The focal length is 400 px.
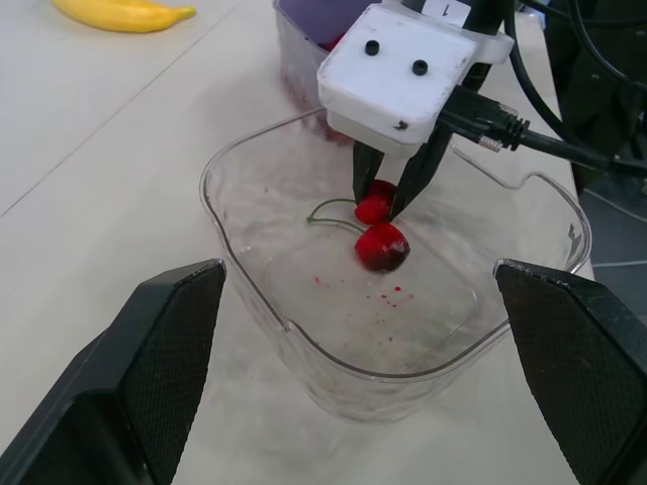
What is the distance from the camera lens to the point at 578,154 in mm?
151

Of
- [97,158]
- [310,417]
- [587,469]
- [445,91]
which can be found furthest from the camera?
[97,158]

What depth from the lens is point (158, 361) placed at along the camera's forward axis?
2.52 inches

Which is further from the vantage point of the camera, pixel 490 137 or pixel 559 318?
pixel 490 137

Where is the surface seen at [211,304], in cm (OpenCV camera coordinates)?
(-2.6, 1.4, 9.0)

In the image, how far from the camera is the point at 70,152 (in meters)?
0.315

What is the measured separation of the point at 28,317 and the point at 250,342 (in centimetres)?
12.5

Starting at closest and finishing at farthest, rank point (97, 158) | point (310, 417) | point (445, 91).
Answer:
point (445, 91) < point (310, 417) < point (97, 158)

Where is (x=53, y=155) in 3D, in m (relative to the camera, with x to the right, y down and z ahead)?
(-0.216, -0.070, 0.311)

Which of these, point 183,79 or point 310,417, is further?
point 183,79

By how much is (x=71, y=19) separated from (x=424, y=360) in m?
0.553

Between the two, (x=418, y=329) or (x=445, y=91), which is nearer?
(x=445, y=91)

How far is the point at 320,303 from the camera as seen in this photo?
23.6 cm

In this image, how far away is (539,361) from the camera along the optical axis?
8.1 cm

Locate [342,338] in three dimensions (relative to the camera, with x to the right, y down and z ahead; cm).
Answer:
(1.0, 5.4, 22.1)

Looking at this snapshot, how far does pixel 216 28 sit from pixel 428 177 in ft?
1.242

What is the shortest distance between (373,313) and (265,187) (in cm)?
12.2

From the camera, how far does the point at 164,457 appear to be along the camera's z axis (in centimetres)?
6.6

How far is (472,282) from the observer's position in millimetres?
253

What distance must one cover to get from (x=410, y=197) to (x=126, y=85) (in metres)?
0.308

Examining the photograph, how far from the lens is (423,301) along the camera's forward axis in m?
0.241

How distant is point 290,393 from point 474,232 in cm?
17.0

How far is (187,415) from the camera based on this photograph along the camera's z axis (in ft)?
0.244
